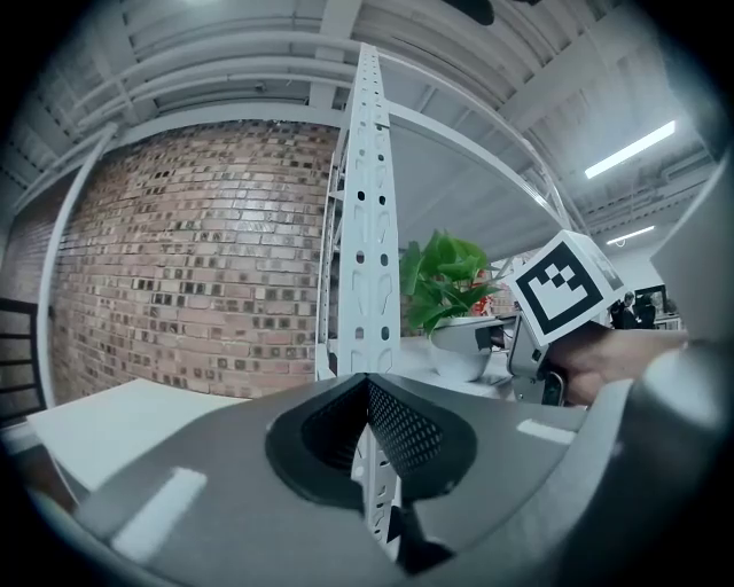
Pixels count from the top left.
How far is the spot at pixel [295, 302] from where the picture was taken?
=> Roughly 69.7 cm.
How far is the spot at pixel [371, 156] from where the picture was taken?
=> Roughly 15.7 cm.
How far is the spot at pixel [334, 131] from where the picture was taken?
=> Roughly 90.3 cm.
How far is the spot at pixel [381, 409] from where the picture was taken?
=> Roughly 8.8 cm.
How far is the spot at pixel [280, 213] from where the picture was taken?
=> Roughly 72.9 cm.
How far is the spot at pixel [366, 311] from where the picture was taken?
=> Roughly 13.3 cm.
